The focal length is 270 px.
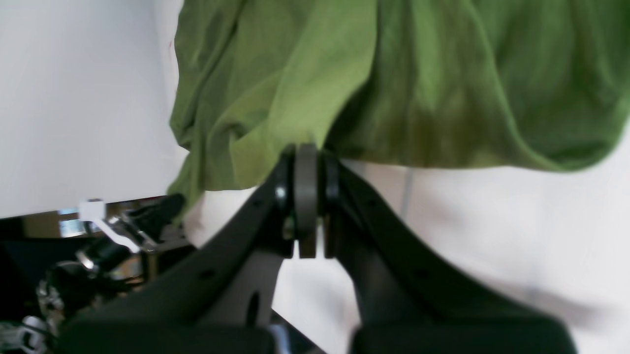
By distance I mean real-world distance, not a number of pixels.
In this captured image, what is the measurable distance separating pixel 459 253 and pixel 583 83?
91mm

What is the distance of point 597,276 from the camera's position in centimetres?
10.3

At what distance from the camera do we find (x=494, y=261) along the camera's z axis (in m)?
0.131

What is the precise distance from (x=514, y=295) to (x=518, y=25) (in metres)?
0.118

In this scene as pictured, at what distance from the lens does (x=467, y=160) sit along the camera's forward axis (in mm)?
128

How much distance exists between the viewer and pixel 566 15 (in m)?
0.095

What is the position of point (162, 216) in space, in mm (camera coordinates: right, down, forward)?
(-260, 66, 456)

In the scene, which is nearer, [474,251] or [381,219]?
[381,219]

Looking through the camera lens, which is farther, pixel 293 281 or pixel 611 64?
pixel 293 281

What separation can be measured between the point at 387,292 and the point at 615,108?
10.2 cm

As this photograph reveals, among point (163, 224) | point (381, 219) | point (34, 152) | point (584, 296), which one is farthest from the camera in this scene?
point (34, 152)

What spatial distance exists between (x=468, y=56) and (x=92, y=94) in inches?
34.67

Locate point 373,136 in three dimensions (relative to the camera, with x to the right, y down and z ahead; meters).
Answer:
(0.034, -0.024, 0.159)

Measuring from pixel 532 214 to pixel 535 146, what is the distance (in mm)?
31

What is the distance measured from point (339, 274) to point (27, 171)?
0.818 meters

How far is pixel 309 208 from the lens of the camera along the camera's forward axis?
0.302 ft

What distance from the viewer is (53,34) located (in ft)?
2.137

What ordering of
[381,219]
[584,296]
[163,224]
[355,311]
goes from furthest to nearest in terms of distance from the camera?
[163,224] → [355,311] → [584,296] → [381,219]

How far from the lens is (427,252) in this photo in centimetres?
6.4

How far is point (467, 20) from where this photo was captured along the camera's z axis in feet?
0.378

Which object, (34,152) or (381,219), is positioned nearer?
(381,219)

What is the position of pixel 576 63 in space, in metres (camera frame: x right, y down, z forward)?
(0.094, -0.041, 0.095)

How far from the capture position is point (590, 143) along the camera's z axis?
95mm
